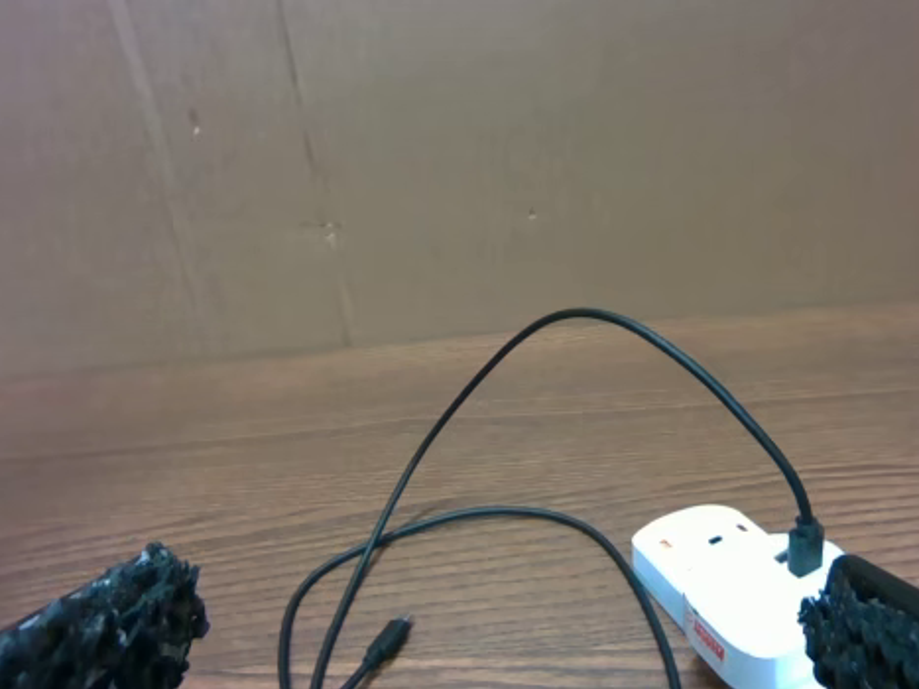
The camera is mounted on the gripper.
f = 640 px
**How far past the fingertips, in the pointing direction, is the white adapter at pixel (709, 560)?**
About 15.2 cm along the axis.

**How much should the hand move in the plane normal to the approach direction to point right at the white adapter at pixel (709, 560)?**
It's 8.7 cm right and 13.4 cm down in the gripper's frame.

